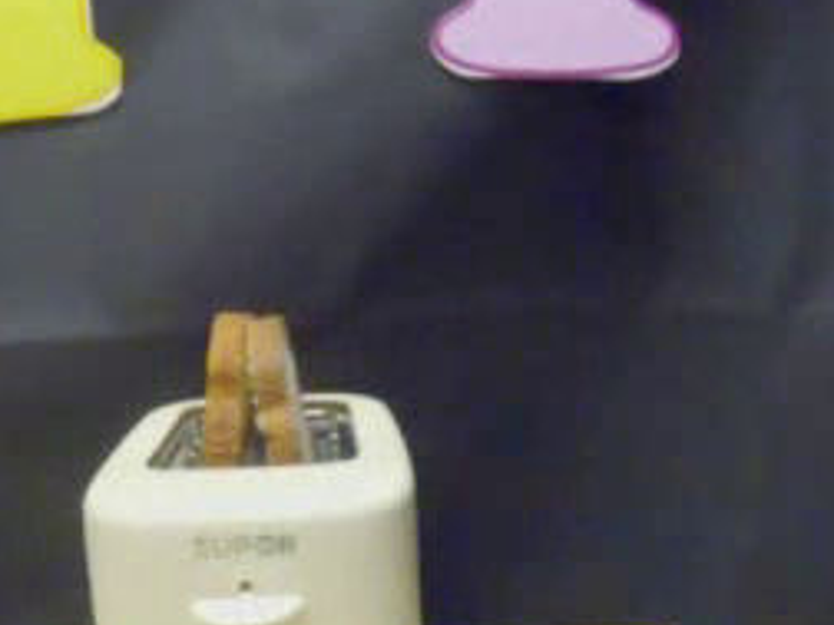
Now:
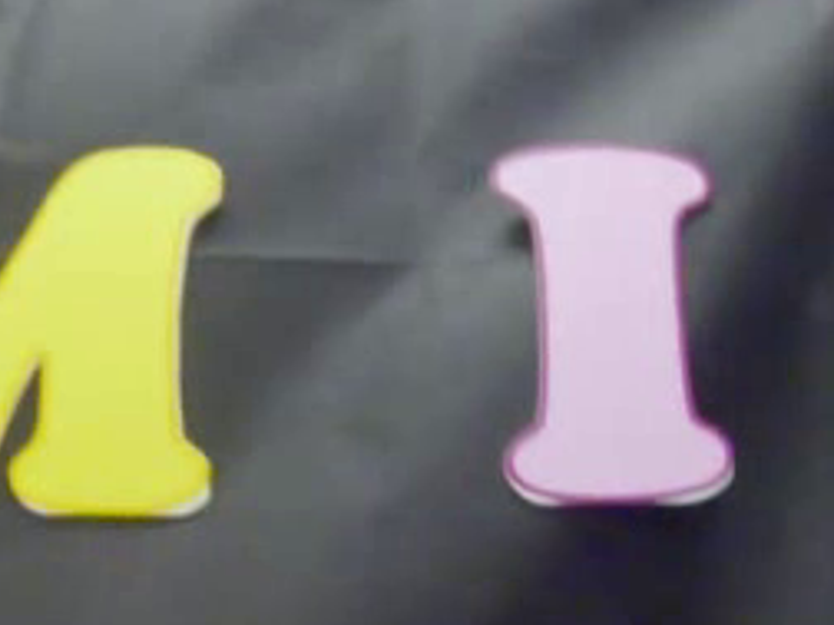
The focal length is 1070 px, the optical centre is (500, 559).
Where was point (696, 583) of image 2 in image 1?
[641, 170]
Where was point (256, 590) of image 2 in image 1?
[168, 179]
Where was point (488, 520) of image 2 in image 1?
[413, 99]
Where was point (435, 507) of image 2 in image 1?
[356, 87]
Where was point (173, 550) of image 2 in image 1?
[83, 151]
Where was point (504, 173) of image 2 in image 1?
out of view
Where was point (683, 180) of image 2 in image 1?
out of view
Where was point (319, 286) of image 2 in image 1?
out of view
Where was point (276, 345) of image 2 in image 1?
out of view
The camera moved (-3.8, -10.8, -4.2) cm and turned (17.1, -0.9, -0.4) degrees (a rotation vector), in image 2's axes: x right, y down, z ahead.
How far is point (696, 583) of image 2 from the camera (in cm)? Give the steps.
Same point in image 1: (641, 170)
Lens distortion: too large to triangulate
Estimated depth ≈ 80.8 cm
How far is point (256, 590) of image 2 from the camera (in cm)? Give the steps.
Same point in image 1: (168, 179)
Lens distortion: too large to triangulate
Estimated depth ≈ 76.4 cm
